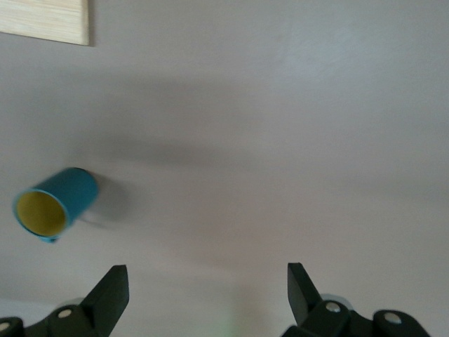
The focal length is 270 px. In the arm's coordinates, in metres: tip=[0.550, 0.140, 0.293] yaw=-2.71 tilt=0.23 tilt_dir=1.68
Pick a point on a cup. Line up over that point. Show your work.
Cup: pixel (47, 207)
Going straight down, the gripper lands at: (230, 147)
Gap right in the image: about -0.299 m
Gap up in the image: about -0.090 m
Image right, in the arm's axes = (cos(yaw), sin(yaw)) = (cos(-2.71), sin(-2.71)) = (-0.908, -0.418)
Image up, in the arm's axes = (-sin(yaw), cos(yaw)) = (0.418, -0.908)
Move = gap right * image right + gap up * image up = -0.299 * (-0.908, -0.418) + (-0.090) * (0.418, -0.908) = (0.234, 0.207) m
Goal = tip + move = (0.550, 0.140) + (0.234, 0.207) = (0.784, 0.347) m
Length of the move = sqrt(0.234^2 + 0.207^2) = 0.312 m
Lined up before the move (within 0.02 m)? 0.312 >= 0.02, so no
